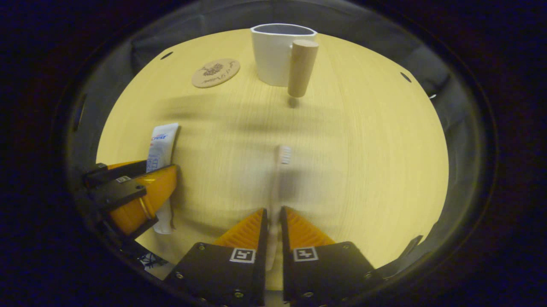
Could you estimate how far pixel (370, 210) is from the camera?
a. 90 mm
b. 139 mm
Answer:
b. 139 mm
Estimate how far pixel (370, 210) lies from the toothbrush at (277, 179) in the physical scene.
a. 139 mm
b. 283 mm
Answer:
a. 139 mm
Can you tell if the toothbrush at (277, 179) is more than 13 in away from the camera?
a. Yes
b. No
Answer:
b. No
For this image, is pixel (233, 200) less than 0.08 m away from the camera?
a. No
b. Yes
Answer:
a. No
